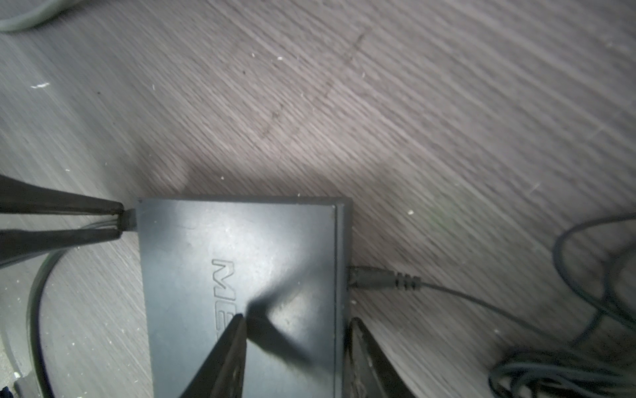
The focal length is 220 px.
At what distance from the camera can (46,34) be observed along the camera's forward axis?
15.5 centimetres

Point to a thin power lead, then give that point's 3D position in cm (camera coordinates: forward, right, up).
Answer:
[382, 279], at (8.8, 3.1, -2.9)

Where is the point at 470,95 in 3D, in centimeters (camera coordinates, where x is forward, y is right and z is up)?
(8.3, 6.2, 3.7)

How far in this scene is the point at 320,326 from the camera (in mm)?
84

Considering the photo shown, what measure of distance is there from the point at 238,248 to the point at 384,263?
0.063 m

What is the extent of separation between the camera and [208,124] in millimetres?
120

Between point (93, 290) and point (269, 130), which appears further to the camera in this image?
point (93, 290)

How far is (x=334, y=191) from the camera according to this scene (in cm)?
10.3

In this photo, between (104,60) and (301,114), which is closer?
(301,114)

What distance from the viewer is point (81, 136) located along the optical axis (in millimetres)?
155

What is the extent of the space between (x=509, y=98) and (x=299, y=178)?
84 millimetres

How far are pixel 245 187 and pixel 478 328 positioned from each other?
11.8 centimetres

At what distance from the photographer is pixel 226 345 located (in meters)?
0.075

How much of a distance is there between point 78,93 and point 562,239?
0.881ft

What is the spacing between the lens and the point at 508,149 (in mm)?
81

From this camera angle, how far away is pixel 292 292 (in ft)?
0.281

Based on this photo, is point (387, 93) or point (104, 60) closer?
point (387, 93)

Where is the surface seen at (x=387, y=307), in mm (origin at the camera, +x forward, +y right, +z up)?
(100, 37, -45)
